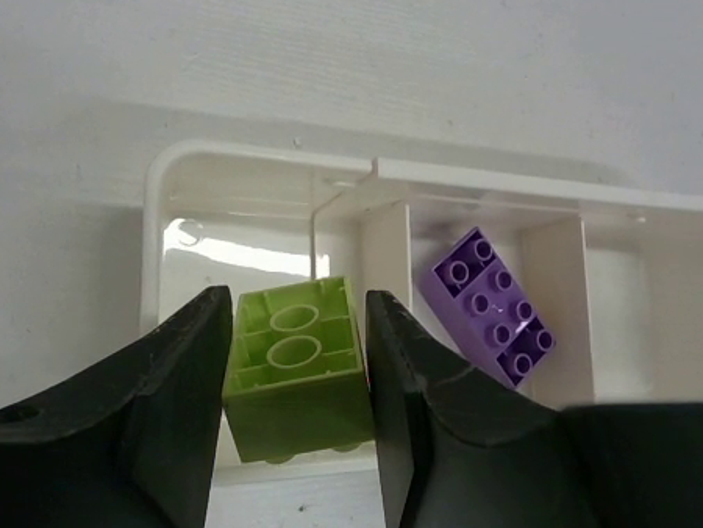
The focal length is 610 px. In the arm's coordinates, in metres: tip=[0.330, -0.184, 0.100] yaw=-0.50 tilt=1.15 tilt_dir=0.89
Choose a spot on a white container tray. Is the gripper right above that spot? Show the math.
White container tray: at (702, 211)
Spot straight below the gripper: (295, 307)
Gap right in the picture ≈ 0.192 m
Gap up in the picture ≈ 0.050 m
Picture right, in the arm's axes = (cos(yaw), sin(yaw)) = (cos(-0.50), sin(-0.50)) = (0.878, -0.479)
Picture up, in the arm's axes = (-sin(yaw), cos(yaw)) = (0.479, 0.878)
Move = gap right × picture right + gap up × picture up = 0.192 × (0.878, -0.479) + 0.050 × (0.479, 0.878) = (0.193, -0.048) m
Target = tip + move = (0.330, -0.184) + (0.193, -0.048) = (0.523, -0.232) m
Distance to move = √(0.193² + (-0.048)²) = 0.199 m
Lined up (within 0.02 m)? 0.199 ≥ 0.02, so no
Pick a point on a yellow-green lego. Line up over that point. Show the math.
Yellow-green lego: at (294, 356)
Spot straight below the gripper: (295, 307)
Gap right in the picture ≈ -0.004 m
Gap up in the picture ≈ -0.013 m
Picture right, in the arm's axes = (cos(yaw), sin(yaw)) = (cos(-0.50), sin(-0.50)) = (0.878, -0.479)
Picture up, in the arm's axes = (-sin(yaw), cos(yaw)) = (0.479, 0.878)
Move = gap right × picture right + gap up × picture up = -0.004 × (0.878, -0.479) + (-0.013) × (0.479, 0.878) = (-0.010, -0.009) m
Target = tip + move = (0.330, -0.184) + (-0.010, -0.009) = (0.320, -0.193) m
Distance to move = √((-0.010)² + (-0.009)²) = 0.013 m
Lined up before the move (within 0.02 m)? 0.013 < 0.02, so yes
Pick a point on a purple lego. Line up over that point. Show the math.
Purple lego: at (492, 306)
Spot straight below the gripper: (295, 307)
Gap right in the picture ≈ 0.106 m
Gap up in the picture ≈ 0.010 m
Picture right, in the arm's axes = (cos(yaw), sin(yaw)) = (cos(-0.50), sin(-0.50)) = (0.878, -0.479)
Picture up, in the arm's axes = (-sin(yaw), cos(yaw)) = (0.479, 0.878)
Move = gap right × picture right + gap up × picture up = 0.106 × (0.878, -0.479) + 0.010 × (0.479, 0.878) = (0.098, -0.042) m
Target = tip + move = (0.330, -0.184) + (0.098, -0.042) = (0.428, -0.226) m
Distance to move = √(0.098² + (-0.042)²) = 0.107 m
Lined up before the move (within 0.02 m)? 0.107 ≥ 0.02, so no
